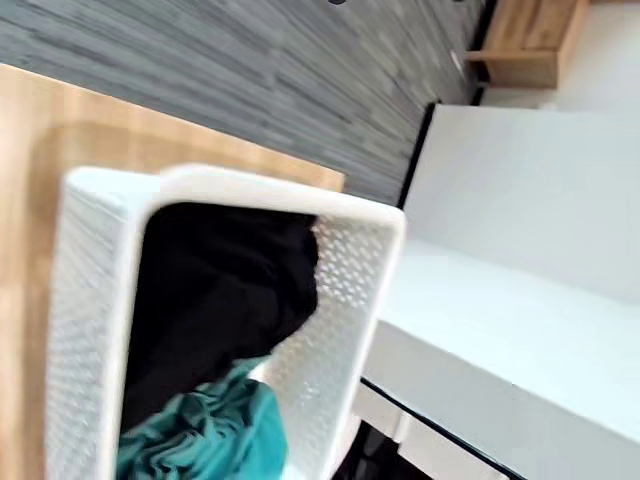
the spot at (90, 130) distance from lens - 18 centimetres
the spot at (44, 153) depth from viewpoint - 16 centimetres
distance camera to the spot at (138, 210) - 10 centimetres
